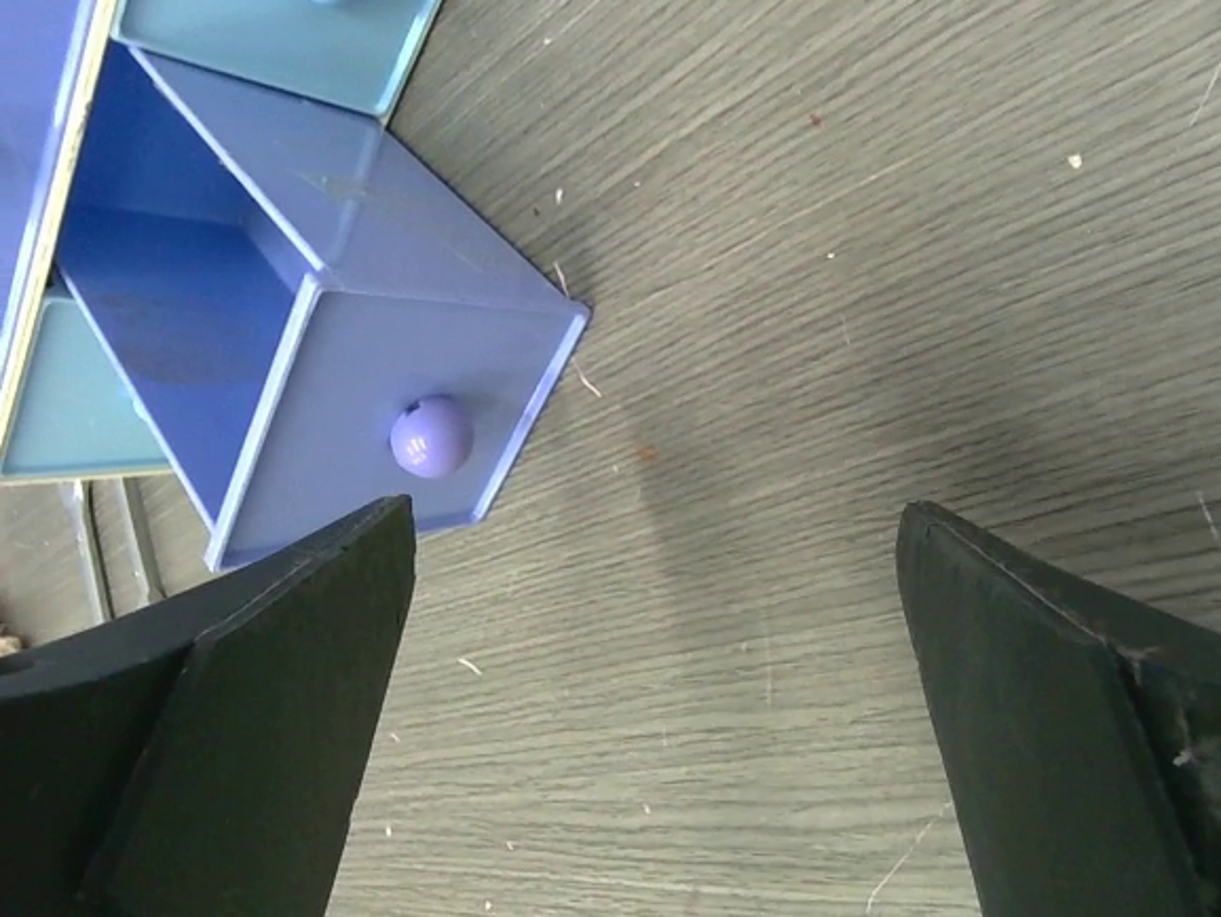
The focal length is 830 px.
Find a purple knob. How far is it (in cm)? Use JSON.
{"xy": [429, 436], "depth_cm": 18.7}
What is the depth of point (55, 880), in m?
0.07
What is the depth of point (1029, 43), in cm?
14.6
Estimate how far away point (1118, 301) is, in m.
0.14
